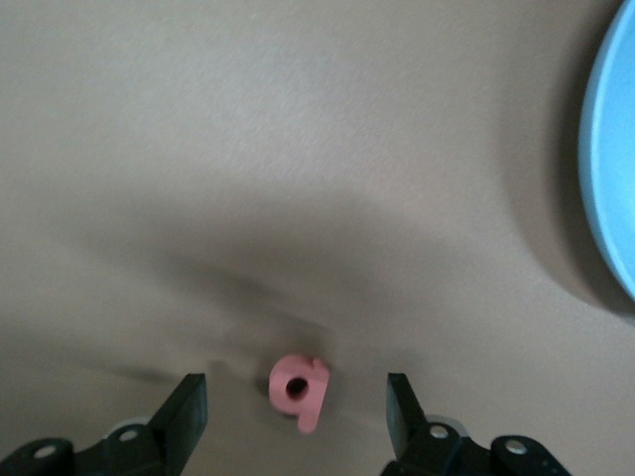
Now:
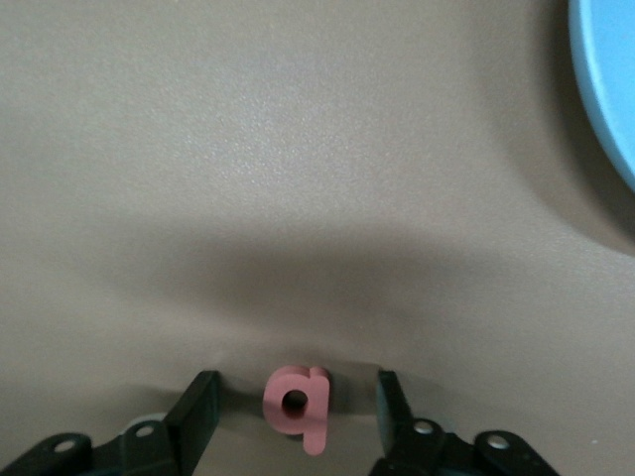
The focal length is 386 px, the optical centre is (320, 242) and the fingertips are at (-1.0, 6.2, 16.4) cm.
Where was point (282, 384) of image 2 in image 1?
[287, 371]
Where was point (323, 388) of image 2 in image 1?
[324, 377]
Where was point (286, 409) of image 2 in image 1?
[288, 392]
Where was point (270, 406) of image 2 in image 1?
[275, 388]
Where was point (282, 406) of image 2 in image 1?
[285, 389]
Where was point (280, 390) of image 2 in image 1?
[285, 377]
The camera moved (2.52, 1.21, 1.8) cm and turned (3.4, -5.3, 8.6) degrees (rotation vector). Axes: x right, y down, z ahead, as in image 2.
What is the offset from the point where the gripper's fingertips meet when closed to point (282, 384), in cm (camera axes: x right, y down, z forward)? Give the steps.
In image 1: (287, 371)
Lens distortion: small
Without the rotation = (287, 371) rotated by (-3.4, 5.3, -8.6) degrees = (344, 398)
Parallax in x = 344 − 282 = 62 px
Pixels from centre = 344 − 320 = 24 px
Depth = (focal length × move right − pixels from centre × move ahead) / parallax = (386 × 2.52 − 24 × 1.8) / 62 = (972.72 − 43.2) / 62 = 929.52 / 62 = 15.0 cm
Right of the camera = (x − centre x) × depth / focal length = (282 − 320) × 15.0 / 386 = -1.5 cm
Down from the camera = (y − centre y) × depth / focal length = (384 − 242) × 15.0 / 386 = 5.5 cm
Offset = (right, down, depth) − fingertips = (-1.5, 5.5, 15.0) − (-1.0, 6.2, 16.4) = (-0.5, -0.7, -1.4) cm
Between the fingers? yes
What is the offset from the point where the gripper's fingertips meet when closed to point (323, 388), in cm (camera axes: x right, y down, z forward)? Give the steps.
In image 1: (324, 377)
Lens distortion: small
Without the rotation = (324, 377) rotated by (-3.4, 5.3, -8.6) degrees = (383, 399)
Parallax in x = 383 − 323 = 60 px
Pixels from centre = 383 − 320 = 63 px
Depth = (focal length × move right − pixels from centre × move ahead) / parallax = (386 × 2.52 − 63 × 1.8) / 60 = (972.72 − 113.4) / 60 = 859.32 / 60 = 14.3 cm
Right of the camera = (x − centre x) × depth / focal length = (323 − 320) × 14.3 / 386 = 0.1 cm
Down from the camera = (y − centre y) × depth / focal length = (388 − 242) × 14.3 / 386 = 5.4 cm
Offset = (right, down, depth) − fingertips = (0.1, 5.4, 14.3) − (-1.0, 6.2, 16.4) = (1.1, -0.8, -2.1) cm
Between the fingers? yes
